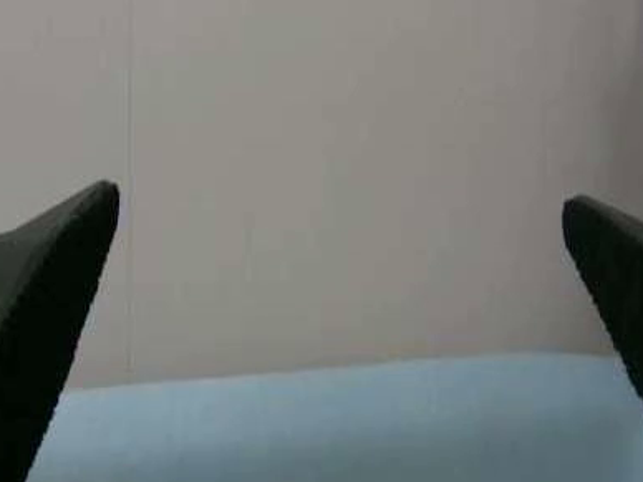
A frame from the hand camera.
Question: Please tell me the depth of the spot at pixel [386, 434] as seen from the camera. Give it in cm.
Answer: 58.6 cm

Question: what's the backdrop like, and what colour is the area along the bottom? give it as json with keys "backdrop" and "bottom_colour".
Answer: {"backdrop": "plain greyish-beige surface", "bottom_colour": "light blue"}

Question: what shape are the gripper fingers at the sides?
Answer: they taper toward blunt, rounded tips.

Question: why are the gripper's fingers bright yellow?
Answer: they aren't yellow, they're dark, close to black.

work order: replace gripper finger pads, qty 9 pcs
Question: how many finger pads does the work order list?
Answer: it lists 9 pcs.

